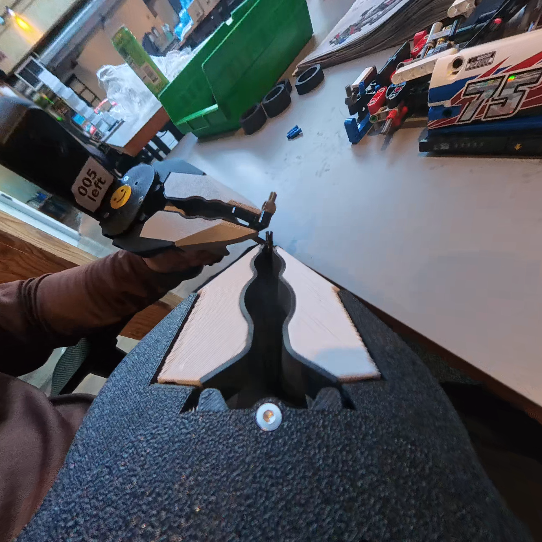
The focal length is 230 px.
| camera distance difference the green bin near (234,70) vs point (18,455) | 20 cm |
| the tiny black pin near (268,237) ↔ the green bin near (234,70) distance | 38 cm |
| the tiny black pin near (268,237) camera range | 15 cm |
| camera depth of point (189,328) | 8 cm |
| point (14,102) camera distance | 14 cm |
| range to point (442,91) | 15 cm |
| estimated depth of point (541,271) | 11 cm |
